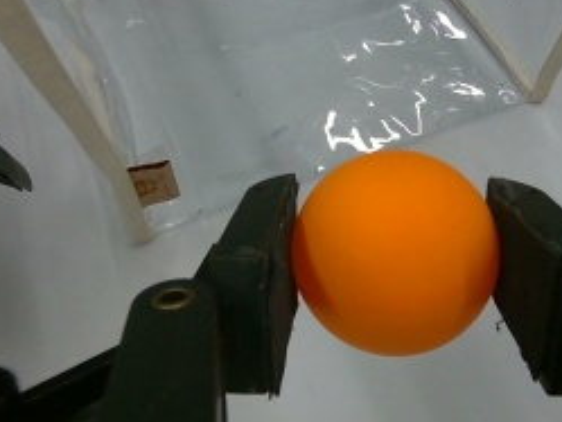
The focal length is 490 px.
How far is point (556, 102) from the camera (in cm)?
30.5
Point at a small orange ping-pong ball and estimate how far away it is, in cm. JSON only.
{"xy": [393, 238], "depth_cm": 8.1}
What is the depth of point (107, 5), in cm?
31.8
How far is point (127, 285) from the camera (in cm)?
23.3
